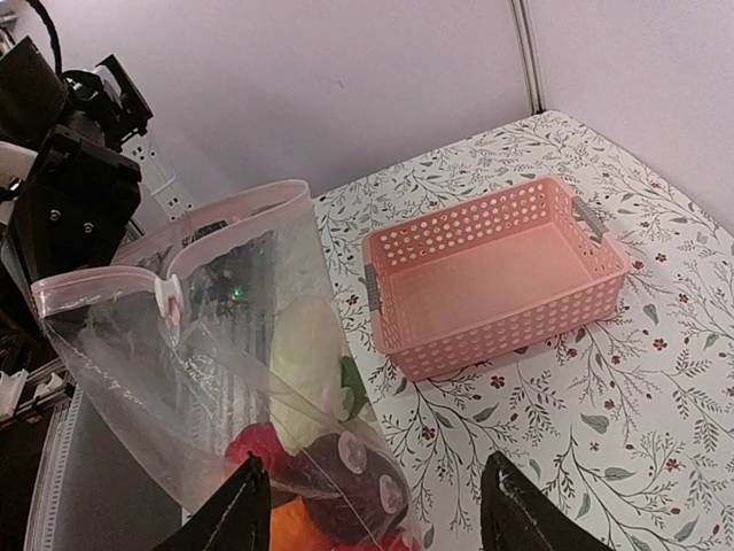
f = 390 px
[INFO] the point at (603,43) distance from lens: 52 centimetres
[INFO] farther of the point at (611,30) and the point at (680,390): the point at (611,30)
[INFO] the point at (672,412) camera distance: 30 centimetres
[INFO] the point at (606,198) z distance from camera: 55 centimetres
[INFO] camera depth of the point at (360,155): 87 centimetres
[INFO] depth to the point at (580,233): 46 centimetres
